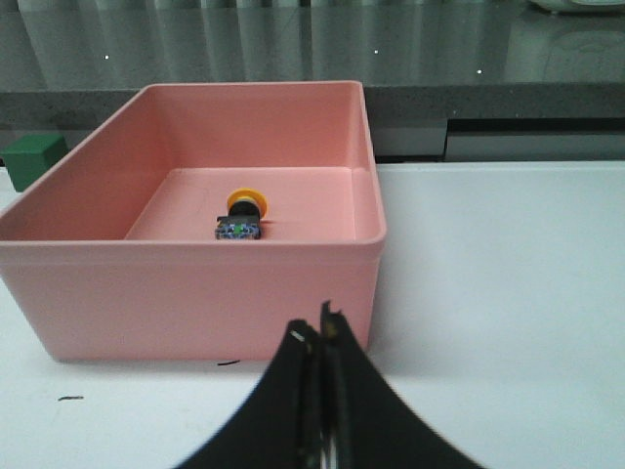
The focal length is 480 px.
- camera range to the spot at pixel (56, 419): 0.294 metres
- deeper of the spot at pixel (602, 391) and the spot at pixel (476, 85): the spot at pixel (476, 85)
- the spot at pixel (261, 305) z distance from camera: 0.293 metres
- viewer distance to the spot at pixel (216, 254): 0.272 metres
- viewer distance to the spot at pixel (377, 192): 0.311 metres
- sensor-to-spot at pixel (99, 160) distance: 0.417 metres
